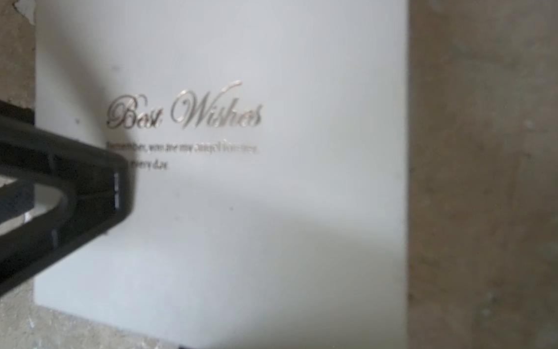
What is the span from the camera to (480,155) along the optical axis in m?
0.095

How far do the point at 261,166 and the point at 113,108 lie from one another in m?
0.040

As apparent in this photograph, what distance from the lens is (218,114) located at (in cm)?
7.1

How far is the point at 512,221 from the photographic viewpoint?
0.311ft

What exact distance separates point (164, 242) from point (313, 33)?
0.173ft

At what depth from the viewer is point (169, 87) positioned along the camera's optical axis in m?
0.073

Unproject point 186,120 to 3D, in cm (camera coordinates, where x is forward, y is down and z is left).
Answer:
(7.2, -1.1, 2.1)

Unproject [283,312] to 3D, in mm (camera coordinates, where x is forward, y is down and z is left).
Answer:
(69, 25, 0)

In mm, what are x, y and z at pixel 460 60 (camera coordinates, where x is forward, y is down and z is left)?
(94, -27, -43)

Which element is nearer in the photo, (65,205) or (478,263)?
(65,205)

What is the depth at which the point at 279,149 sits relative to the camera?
0.068 meters

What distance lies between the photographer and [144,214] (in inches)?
2.95

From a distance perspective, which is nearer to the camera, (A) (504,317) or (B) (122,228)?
(B) (122,228)

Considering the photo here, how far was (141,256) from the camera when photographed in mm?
76

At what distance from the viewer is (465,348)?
0.325 ft

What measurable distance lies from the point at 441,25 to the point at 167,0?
0.070 metres

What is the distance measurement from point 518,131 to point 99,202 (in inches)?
3.92

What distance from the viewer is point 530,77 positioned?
0.092m

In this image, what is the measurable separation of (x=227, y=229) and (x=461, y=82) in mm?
68

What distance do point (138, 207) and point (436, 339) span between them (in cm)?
8.2

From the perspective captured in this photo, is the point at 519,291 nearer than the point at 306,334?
No
